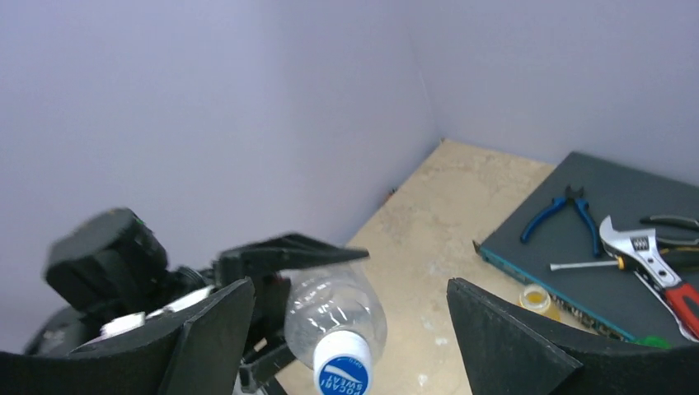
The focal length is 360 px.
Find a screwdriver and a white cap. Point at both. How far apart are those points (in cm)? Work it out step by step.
Screwdriver: at (680, 257), depth ≈ 48.7 cm
White cap: at (343, 353), depth ≈ 17.4 cm
Difference in the image plane ≈ 45.3 cm
Depth difference = 48.7 − 17.4 = 31.3 cm
Distance = √(difference in the image plane² + depth difference²) = √(45.3² + 31.3²) = 55.1 cm
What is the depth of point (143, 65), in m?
0.525
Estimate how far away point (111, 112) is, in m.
0.519
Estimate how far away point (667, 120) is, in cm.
55.2
